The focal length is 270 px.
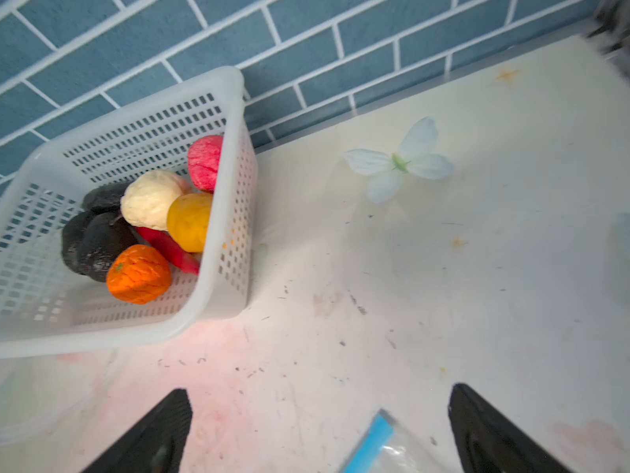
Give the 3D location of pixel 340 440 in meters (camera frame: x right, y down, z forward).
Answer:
(0.020, 0.151, 0.205)

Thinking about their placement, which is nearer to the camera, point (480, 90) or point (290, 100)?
point (480, 90)

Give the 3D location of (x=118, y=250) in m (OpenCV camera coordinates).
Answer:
(-0.237, 0.016, 0.321)

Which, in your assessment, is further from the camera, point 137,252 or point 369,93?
point 369,93

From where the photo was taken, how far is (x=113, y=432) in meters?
0.273

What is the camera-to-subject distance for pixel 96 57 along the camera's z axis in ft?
0.976

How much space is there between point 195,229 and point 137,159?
194mm

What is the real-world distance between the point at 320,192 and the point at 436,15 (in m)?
0.216

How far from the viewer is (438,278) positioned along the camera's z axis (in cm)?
23.4

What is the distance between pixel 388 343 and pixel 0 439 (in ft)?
1.599

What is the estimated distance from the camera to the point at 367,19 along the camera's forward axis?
294 mm

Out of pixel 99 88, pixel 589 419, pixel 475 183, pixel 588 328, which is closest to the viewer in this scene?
pixel 589 419

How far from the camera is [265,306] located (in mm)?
277

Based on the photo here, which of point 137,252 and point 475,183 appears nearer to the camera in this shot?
point 475,183

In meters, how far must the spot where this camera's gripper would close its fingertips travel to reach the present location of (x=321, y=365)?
0.152

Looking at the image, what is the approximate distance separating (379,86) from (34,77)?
15.96 inches

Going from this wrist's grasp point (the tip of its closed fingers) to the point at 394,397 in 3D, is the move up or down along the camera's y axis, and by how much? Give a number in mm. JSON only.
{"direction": "down", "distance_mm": 65}

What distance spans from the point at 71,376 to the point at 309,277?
1.074 feet

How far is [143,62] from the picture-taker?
0.306 m

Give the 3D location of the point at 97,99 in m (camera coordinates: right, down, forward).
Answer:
(-0.268, -0.157, 0.334)

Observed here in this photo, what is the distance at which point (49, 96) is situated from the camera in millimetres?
327

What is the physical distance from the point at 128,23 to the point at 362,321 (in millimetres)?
358

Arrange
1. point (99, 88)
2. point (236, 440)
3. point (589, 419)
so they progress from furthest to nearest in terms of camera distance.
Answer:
point (99, 88)
point (236, 440)
point (589, 419)

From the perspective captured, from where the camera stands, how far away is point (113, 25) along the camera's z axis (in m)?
0.276

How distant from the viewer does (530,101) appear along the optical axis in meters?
0.282

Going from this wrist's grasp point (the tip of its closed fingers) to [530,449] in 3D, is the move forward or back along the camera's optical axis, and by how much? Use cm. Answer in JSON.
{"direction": "back", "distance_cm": 2.9}

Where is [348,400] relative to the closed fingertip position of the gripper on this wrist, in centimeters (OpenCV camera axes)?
(2.9, 7.3, 12.3)
